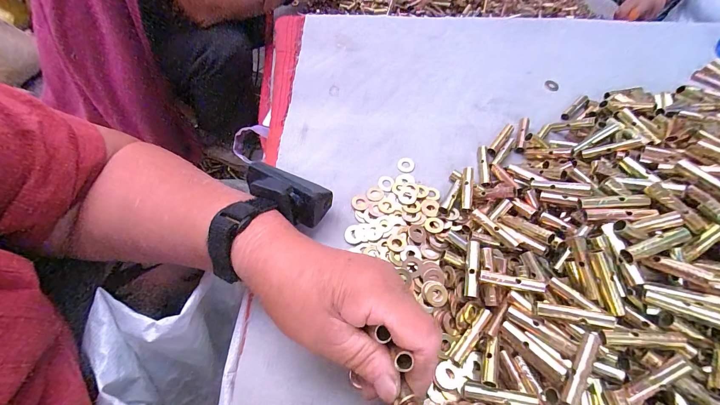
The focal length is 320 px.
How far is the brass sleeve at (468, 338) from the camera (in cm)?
23.0
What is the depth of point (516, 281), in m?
0.230
